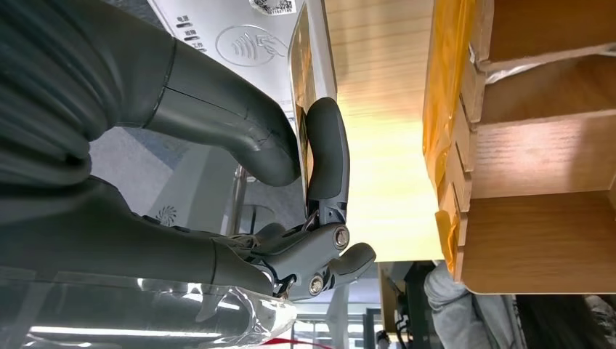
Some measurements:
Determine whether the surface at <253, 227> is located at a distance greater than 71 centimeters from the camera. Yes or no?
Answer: Yes.
